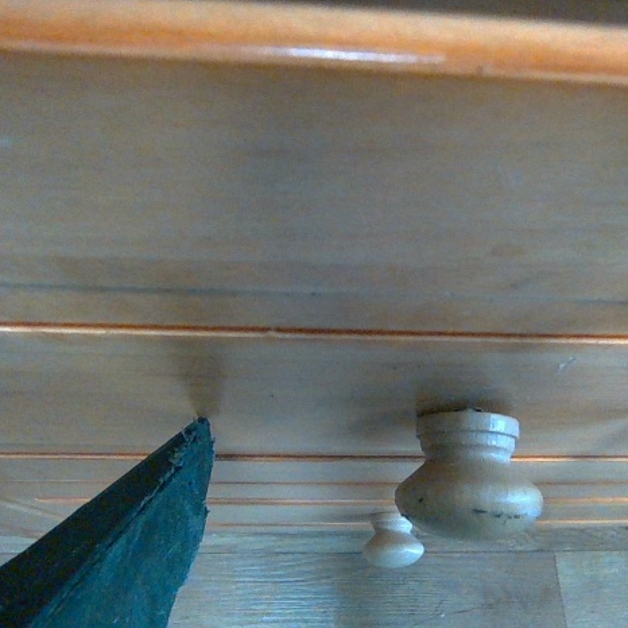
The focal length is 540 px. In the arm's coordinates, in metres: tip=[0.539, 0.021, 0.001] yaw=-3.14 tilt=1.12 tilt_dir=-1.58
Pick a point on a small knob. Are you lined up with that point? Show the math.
Small knob: pixel (394, 547)
Going straight down, the gripper lands at: (420, 431)
Gap right in the picture ~ 0.004 m
Gap up in the picture ~ 0.004 m
Picture right, in the arm's axes = (cos(yaw), sin(yaw)) = (cos(-3.14), sin(-3.14)) = (-1.000, -0.002)
Picture up, in the arm's axes = (-sin(yaw), cos(yaw)) = (0.002, -1.000)
Move = gap right * picture right + gap up * picture up = 0.004 * (-1.000, -0.002) + 0.004 * (0.002, -1.000) = (-0.004, -0.004) m
New position = tip + move = (0.539, 0.021) + (-0.004, -0.004) = (0.535, 0.017) m
Length of the move = sqrt((-0.004)**2 + (-0.004)**2) = 0.006 m
Lined up (within 0.02 m)? 0.006 < 0.02, so yes
